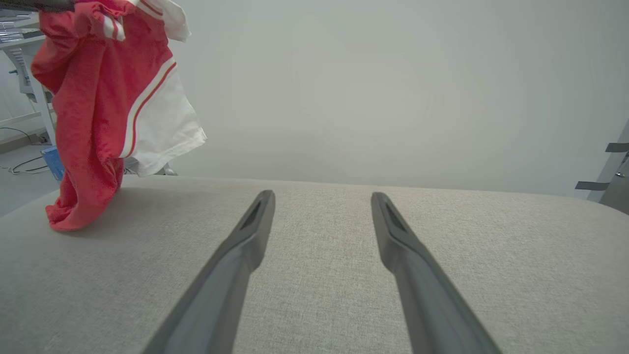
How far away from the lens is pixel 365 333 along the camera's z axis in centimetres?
19.5

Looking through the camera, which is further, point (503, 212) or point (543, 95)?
point (543, 95)

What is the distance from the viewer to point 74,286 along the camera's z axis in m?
0.25

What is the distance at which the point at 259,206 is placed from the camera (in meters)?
0.10

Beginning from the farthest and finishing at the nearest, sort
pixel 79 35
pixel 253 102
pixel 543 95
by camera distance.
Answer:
pixel 253 102
pixel 543 95
pixel 79 35

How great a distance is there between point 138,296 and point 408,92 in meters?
0.56

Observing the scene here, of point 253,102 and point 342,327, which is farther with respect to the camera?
point 253,102

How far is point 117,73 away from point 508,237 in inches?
20.22

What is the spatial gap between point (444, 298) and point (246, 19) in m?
0.63

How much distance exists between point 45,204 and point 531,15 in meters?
0.96

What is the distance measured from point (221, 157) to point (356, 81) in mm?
454

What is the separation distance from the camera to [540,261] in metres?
0.25

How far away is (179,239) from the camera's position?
307mm

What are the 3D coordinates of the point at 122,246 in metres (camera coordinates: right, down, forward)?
(-0.244, 0.090, 0.302)

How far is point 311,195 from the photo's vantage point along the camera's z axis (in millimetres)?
397

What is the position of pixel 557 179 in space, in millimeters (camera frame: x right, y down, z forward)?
(552, 8, 527)

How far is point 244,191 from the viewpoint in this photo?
0.42 metres

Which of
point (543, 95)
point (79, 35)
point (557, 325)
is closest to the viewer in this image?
point (557, 325)

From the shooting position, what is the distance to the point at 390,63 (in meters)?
0.50

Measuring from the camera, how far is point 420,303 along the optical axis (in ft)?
0.20

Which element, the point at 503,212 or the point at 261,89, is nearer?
the point at 503,212

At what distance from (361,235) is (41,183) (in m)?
2.07

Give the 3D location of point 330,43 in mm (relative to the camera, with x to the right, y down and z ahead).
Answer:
(36, -283, 515)
